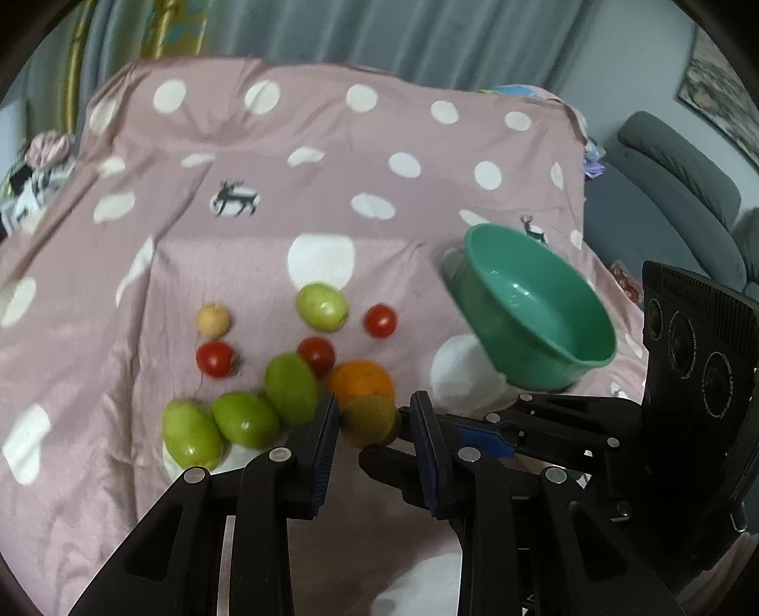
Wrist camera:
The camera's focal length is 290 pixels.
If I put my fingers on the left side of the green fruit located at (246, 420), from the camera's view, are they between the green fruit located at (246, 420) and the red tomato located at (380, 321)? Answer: No
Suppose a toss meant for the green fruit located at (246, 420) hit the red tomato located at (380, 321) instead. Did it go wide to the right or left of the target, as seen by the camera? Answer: Right
